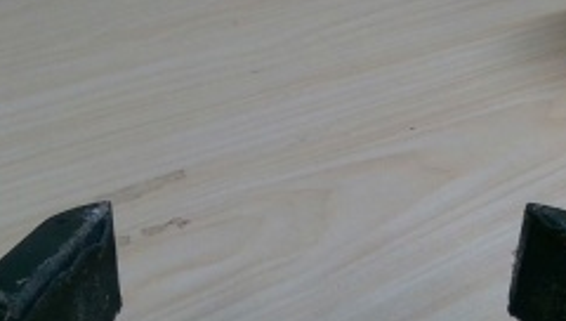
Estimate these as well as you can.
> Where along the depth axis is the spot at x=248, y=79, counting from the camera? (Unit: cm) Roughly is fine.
27 cm
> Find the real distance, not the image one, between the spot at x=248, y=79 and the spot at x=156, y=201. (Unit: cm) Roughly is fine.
9 cm
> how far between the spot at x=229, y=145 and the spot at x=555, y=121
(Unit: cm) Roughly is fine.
15 cm
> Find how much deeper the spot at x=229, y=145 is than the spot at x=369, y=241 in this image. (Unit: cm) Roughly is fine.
4 cm
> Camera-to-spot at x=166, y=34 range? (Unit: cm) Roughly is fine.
30 cm
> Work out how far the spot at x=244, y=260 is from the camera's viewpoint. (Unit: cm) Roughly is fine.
19 cm
